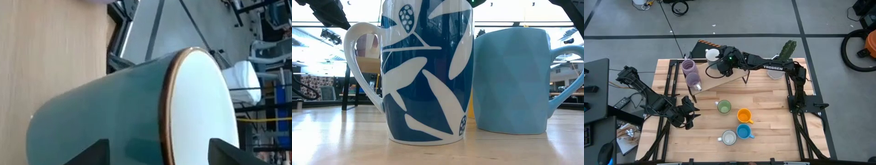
Need the closer of the mug located at (140, 134) and pixel (44, 48) to the camera. mug located at (140, 134)
Need the closer of pixel (51, 127) and pixel (259, 45) to the camera. pixel (51, 127)
Need the closer of pixel (70, 101) and pixel (123, 24) to the camera. pixel (70, 101)
please estimate depth for pixel (96, 131)
Answer in centimeters. Just the number. 12.7
